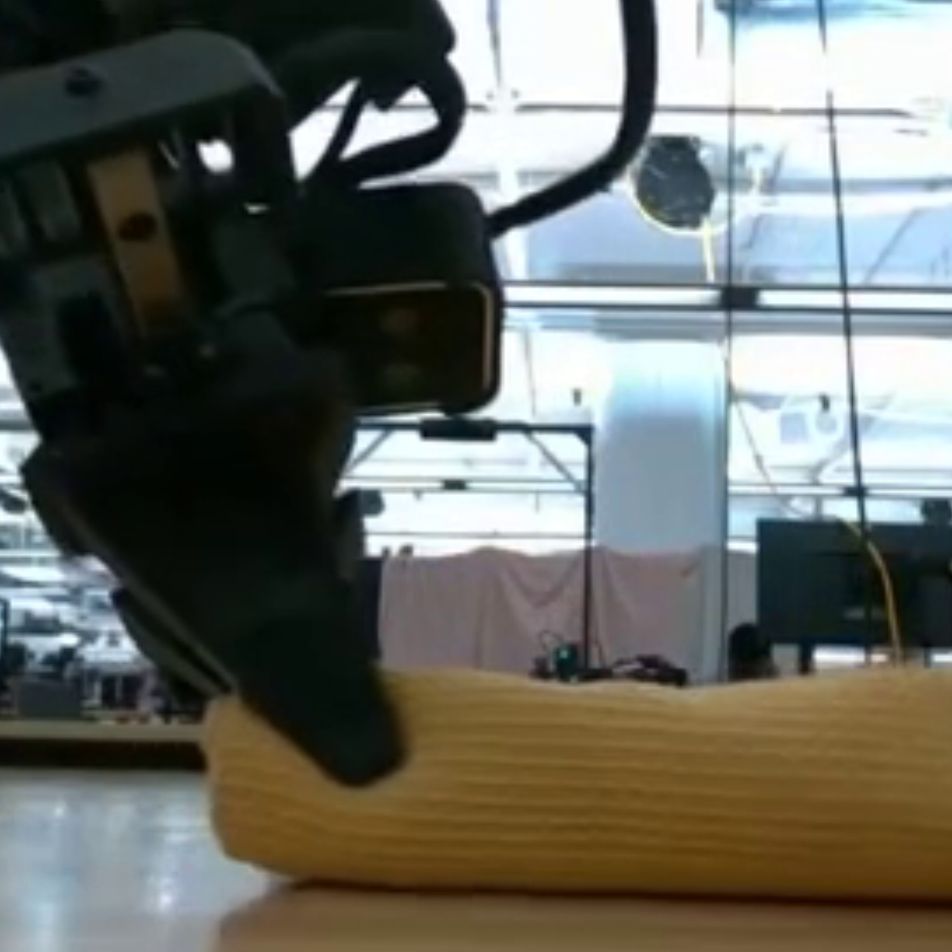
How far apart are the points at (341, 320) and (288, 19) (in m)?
0.071
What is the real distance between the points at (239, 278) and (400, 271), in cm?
3.4
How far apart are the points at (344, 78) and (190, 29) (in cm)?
11.7
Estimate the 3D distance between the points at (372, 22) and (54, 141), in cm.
13.2
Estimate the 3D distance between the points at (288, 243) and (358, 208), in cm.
2.0
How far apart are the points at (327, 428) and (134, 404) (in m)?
0.036
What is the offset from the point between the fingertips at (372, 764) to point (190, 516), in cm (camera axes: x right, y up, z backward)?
-3.5, 4.7, -0.4
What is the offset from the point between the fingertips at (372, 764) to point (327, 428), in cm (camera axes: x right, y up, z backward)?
-1.0, 6.4, -0.8
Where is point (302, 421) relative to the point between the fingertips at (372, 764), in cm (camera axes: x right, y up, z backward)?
-1.5, 6.6, -0.7
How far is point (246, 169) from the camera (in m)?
0.206
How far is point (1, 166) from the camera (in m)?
0.164
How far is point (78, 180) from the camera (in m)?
0.190
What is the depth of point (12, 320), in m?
0.247
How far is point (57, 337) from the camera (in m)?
0.236
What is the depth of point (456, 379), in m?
0.284
